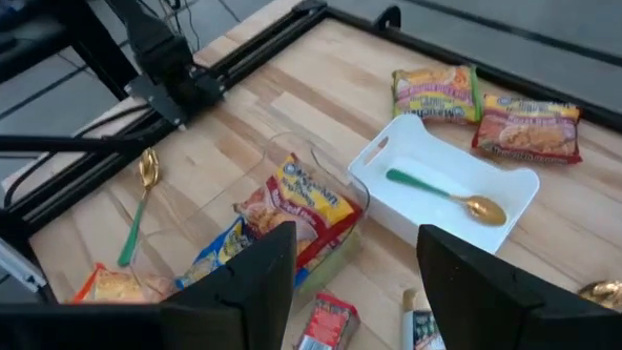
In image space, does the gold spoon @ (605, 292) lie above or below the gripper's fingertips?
below
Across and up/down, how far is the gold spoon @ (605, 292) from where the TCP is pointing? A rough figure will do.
290mm to the right, 188mm down
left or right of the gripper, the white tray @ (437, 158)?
right
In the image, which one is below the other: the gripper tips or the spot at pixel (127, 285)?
the spot at pixel (127, 285)
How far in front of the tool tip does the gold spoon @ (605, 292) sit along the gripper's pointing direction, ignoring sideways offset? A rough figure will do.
205mm
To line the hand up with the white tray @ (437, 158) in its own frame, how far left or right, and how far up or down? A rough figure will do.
146mm to the right, 87mm down
